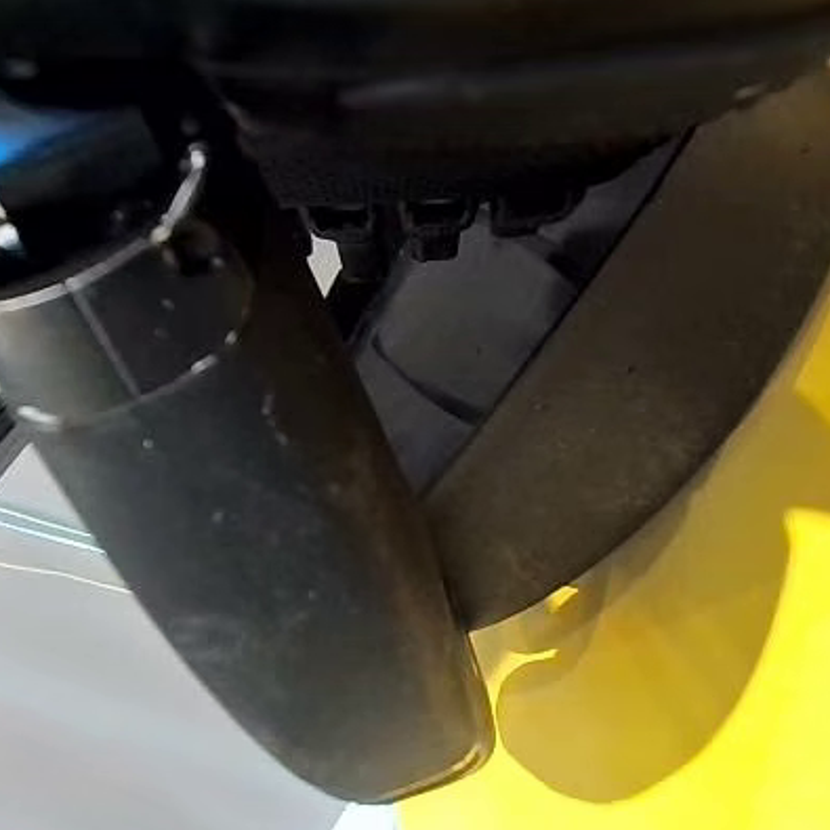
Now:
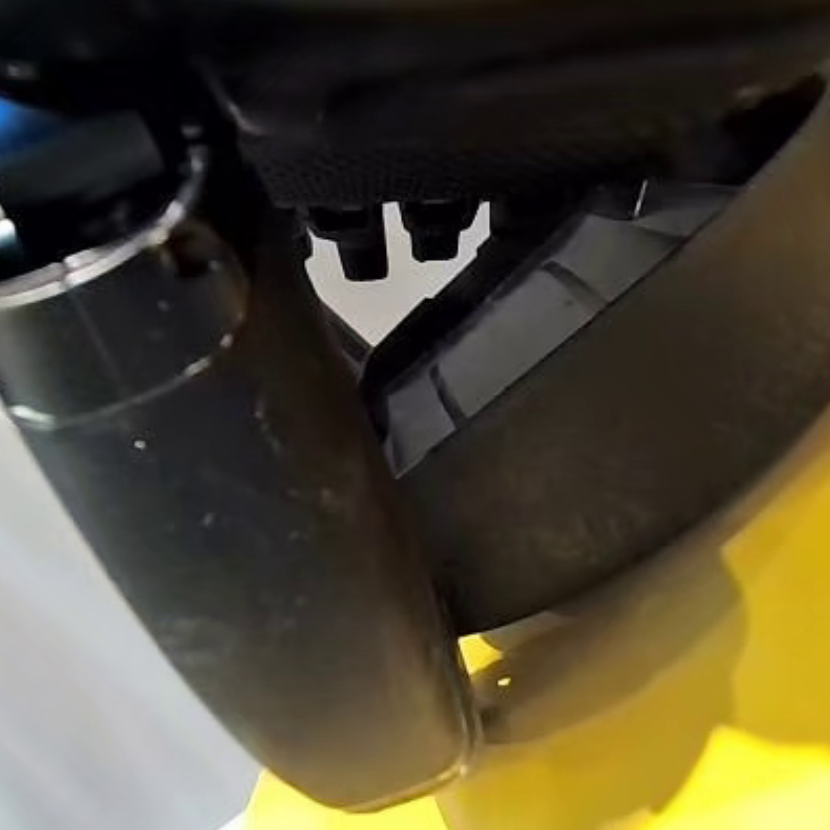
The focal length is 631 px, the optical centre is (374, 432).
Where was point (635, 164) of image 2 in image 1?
on the gripper
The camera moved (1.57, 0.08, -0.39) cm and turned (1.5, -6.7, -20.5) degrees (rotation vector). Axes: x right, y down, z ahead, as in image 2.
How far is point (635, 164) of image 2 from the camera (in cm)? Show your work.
In image 1: it moves with the camera, so can't triangulate
Depth ≈ 6.3 cm
